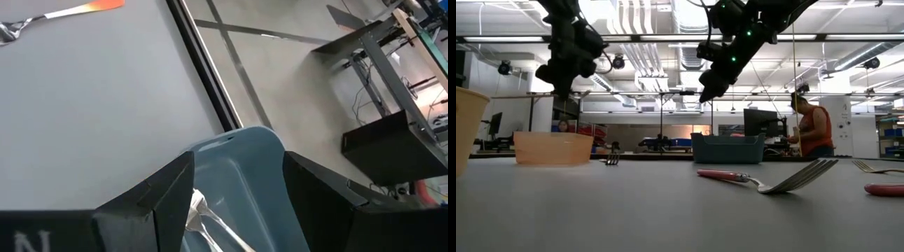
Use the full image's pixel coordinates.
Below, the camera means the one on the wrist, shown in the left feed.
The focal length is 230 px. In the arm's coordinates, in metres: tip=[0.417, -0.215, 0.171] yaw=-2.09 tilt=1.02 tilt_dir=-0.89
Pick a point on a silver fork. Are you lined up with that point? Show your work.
Silver fork: at (203, 210)
Going straight down, the gripper lands at: (150, 215)
Offset right in the picture ≈ 0.052 m
Offset up in the picture ≈ 0.008 m
Picture right, in the arm's axes = (cos(yaw), sin(yaw)) = (cos(-2.09), sin(-2.09)) = (-0.496, -0.868)
Picture up, in the arm's axes = (-sin(yaw), cos(yaw)) = (0.868, -0.496)
Move = offset right × picture right + offset up × picture up = 0.052 × (-0.496, -0.868) + 0.008 × (0.868, -0.496) = (-0.019, -0.049) m
New position = tip + move = (0.417, -0.215) + (-0.019, -0.049) = (0.398, -0.264) m
Distance to move = √((-0.019)² + (-0.049)²) = 0.053 m
Lined up (within 0.02 m)? 0.053 ≥ 0.02, so no
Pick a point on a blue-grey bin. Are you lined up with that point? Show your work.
Blue-grey bin: at (241, 167)
Going straight down, the gripper lands at: (150, 215)
Offset right in the picture ≈ 0.106 m
Offset up in the picture ≈ 0.069 m
Picture right, in the arm's axes = (cos(yaw), sin(yaw)) = (cos(-2.09), sin(-2.09)) = (-0.496, -0.868)
Picture up, in the arm's axes = (-sin(yaw), cos(yaw)) = (0.868, -0.496)
Move = offset right × picture right + offset up × picture up = 0.106 × (-0.496, -0.868) + 0.069 × (0.868, -0.496) = (0.007, -0.126) m
New position = tip + move = (0.417, -0.215) + (0.007, -0.126) = (0.424, -0.341) m
Distance to move = √(0.007² + (-0.126)²) = 0.126 m
Lined up (within 0.02 m)? 0.126 ≥ 0.02, so no
